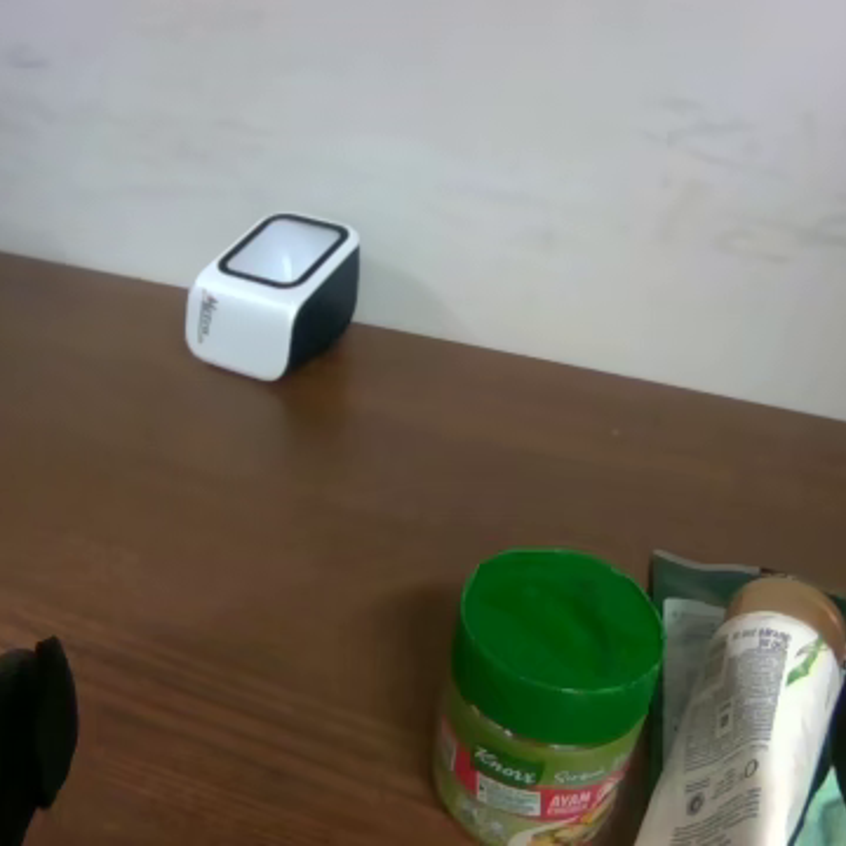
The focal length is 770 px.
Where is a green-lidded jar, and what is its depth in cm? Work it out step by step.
Position in the image: (560, 626)
Opposite edges: (449, 682), (643, 717)
Span in pixels = √((643 - 449)² + (717 - 682)²) = 197 px
Physical span ≈ 6.0 cm
Depth = focal length · physical span / span in pixels = 770 · 6.0 / 197 = 23.5 cm
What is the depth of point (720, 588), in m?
0.39
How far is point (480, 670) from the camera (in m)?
0.23
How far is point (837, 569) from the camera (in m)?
0.42
